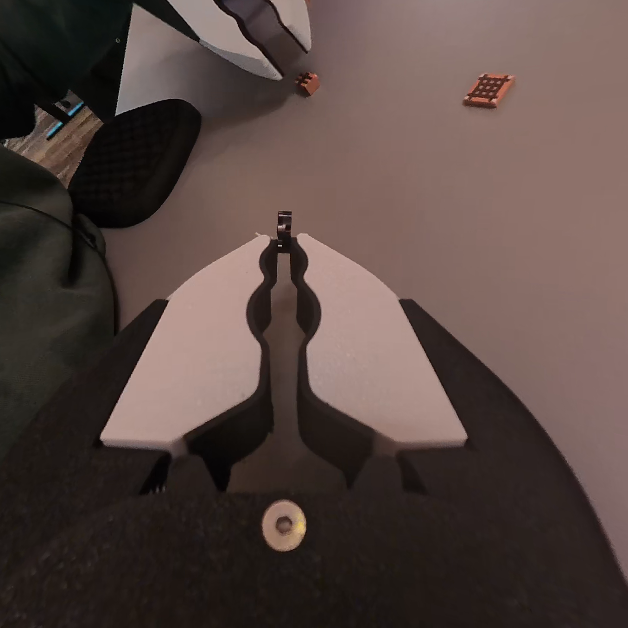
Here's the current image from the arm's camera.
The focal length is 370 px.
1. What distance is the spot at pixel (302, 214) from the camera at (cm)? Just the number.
20.5
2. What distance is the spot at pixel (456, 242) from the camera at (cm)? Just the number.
15.8
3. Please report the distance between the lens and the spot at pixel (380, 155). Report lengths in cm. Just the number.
19.1
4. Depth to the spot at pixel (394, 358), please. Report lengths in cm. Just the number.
8.3
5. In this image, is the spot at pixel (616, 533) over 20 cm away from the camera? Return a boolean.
False
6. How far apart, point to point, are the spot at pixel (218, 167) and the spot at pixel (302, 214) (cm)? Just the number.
10.2
